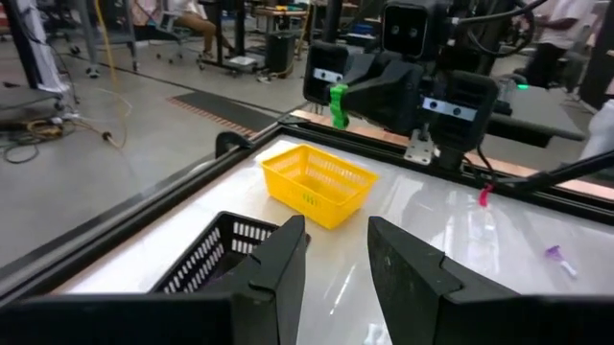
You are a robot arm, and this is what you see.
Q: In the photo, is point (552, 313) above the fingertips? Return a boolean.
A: false
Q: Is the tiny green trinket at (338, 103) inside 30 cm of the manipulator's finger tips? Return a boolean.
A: true
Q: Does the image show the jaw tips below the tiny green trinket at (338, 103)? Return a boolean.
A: true
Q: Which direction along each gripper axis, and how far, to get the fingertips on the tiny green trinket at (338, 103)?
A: 1.1 cm to the right, 2.6 cm up and 14.1 cm forward
